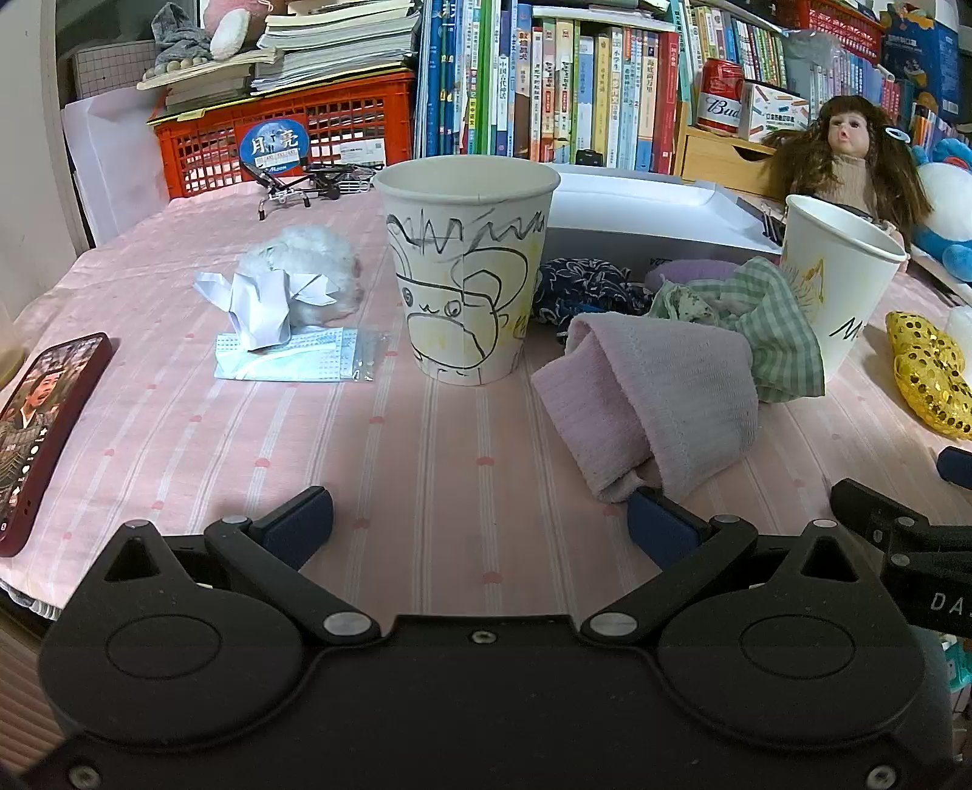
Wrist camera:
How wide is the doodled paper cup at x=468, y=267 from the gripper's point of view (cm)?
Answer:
It measures about 6.1 centimetres.
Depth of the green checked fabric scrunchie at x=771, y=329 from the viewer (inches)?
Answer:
Looks like 6.1 inches.
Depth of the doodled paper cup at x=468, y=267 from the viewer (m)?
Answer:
Its depth is about 0.164 metres.
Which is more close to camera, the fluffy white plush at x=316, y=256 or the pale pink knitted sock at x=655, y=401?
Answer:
The pale pink knitted sock is closer.
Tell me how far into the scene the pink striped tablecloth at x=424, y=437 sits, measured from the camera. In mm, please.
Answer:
Depth: 179 millimetres.
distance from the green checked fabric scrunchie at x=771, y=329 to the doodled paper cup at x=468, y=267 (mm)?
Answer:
The distance is about 124 millimetres.
